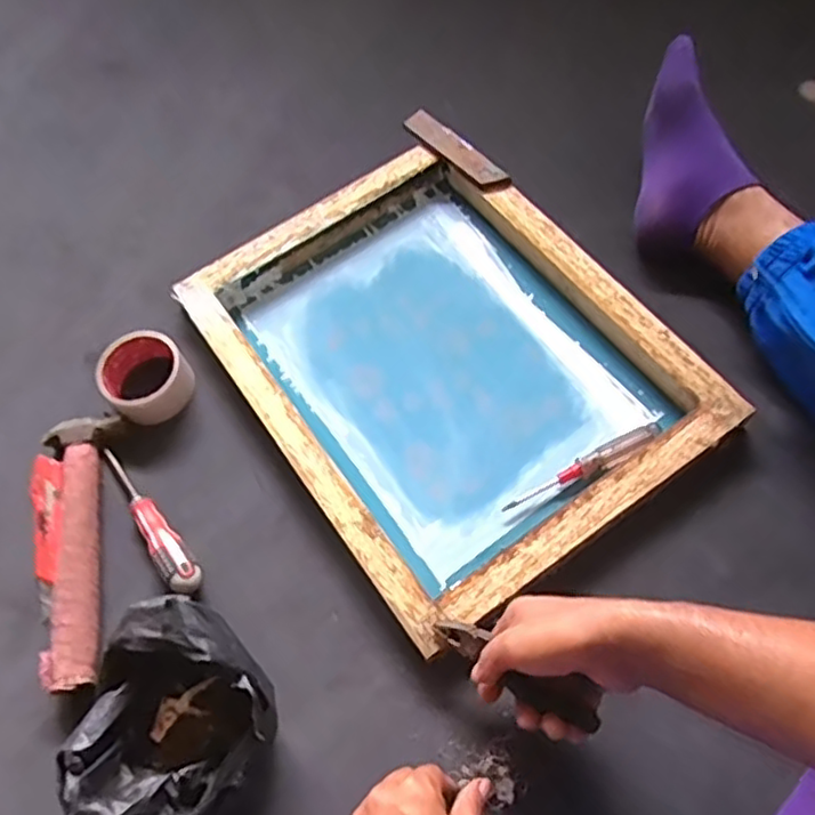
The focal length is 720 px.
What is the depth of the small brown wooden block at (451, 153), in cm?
85.1
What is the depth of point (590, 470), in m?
0.681
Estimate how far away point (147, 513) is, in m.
0.683
